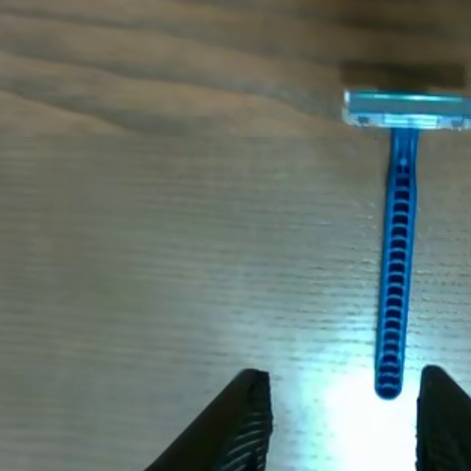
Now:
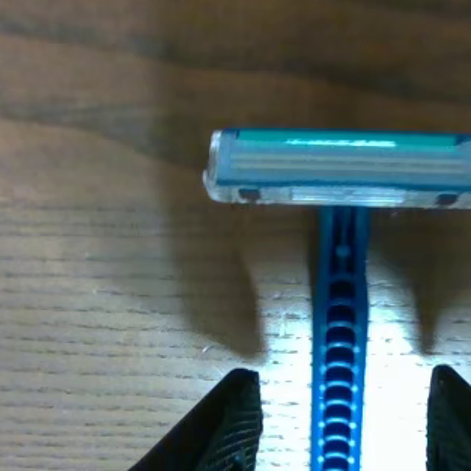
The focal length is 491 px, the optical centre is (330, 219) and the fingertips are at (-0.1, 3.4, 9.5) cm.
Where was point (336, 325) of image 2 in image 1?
[399, 202]
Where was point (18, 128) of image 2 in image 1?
[237, 97]
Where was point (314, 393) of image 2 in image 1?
[384, 243]
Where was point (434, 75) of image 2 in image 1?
[451, 70]
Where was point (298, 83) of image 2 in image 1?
[382, 74]
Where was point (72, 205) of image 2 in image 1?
[261, 137]
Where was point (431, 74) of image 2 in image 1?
[450, 69]
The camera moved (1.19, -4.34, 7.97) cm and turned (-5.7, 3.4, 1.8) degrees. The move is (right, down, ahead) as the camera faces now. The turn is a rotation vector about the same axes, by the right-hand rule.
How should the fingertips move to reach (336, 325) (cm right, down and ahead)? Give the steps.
Match in image 1: (399, 202)
Lens distortion: small
With the camera's turn undone = (399, 202) rotated by (5.7, -3.4, -1.8) degrees = (369, 151)
Shift in y = 151 - 325 = -174 px
Pixels from centre = 151 - 219 = -68 px
Depth = (focal length × move down - pixels from centre × move ahead) / shift = (491 × (-4.34) - (-68) × 7.97) / (-174) = (-2130.94 - (-541.96)) / (-174) = -1588.98 / (-174) = 9.1 cm
Right of the camera = (x - centre x) × depth / focal length = (336 - 330) × 9.1 / 491 = 0.1 cm
Down from the camera = (y - centre y) × depth / focal length = (325 - 219) × 9.1 / 491 = 2.0 cm
From the fingertips = (right, down, depth) - fingertips = (0.1, 2.0, 9.1) - (-0.1, 3.4, 9.5) = (0.2, -1.4, -0.4) cm
Between the fingers? maybe
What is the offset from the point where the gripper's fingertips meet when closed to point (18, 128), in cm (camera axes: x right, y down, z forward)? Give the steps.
Match in image 1: (237, 97)
Lens distortion: small
With the camera's turn undone = (237, 97) rotated by (5.7, -3.4, -1.8) degrees = (198, 45)
Shift in x = 198 - 18 = 180 px
Pixels from centre = 198 - 330 = -132 px
Depth = (focal length × move right - pixels from centre × move ahead) / shift = (491 × 1.19 - (-132) × 7.97) / 180 = (584.29 - (-1052.04)) / 180 = 1636.33 / 180 = 9.1 cm
Right of the camera = (x - centre x) × depth / focal length = (18 - 330) × 9.1 / 491 = -5.8 cm
Down from the camera = (y - centre y) × depth / focal length = (128 - 219) × 9.1 / 491 = -1.7 cm
From the fingertips = (right, down, depth) - fingertips = (-5.8, -1.7, 9.1) - (-0.1, 3.4, 9.5) = (-5.7, -5.1, -0.4) cm
Between the fingers? no
